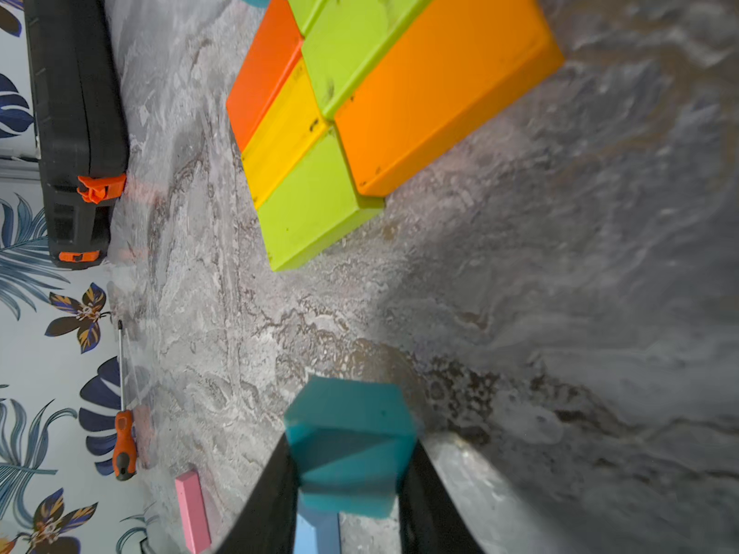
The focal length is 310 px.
distance camera the coloured slab @ 382,95
A) 19 centimeters
B) 9 centimeters
B) 9 centimeters
distance camera the teal triangle @ 343,412
A) 8 centimeters
B) 15 centimeters
A) 8 centimeters
distance camera the spot at 525,267
A) 26 centimeters
B) 5 centimeters
C) 9 centimeters
D) 15 centimeters
C) 9 centimeters
